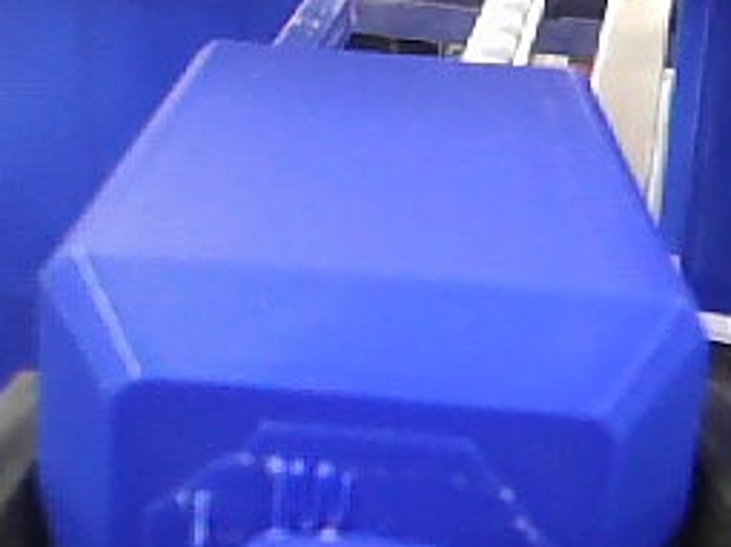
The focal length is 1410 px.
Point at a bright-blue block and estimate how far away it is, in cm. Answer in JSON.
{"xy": [376, 342], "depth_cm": 8.8}
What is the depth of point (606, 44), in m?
0.857
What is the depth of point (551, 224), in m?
0.104
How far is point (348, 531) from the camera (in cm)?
8.6
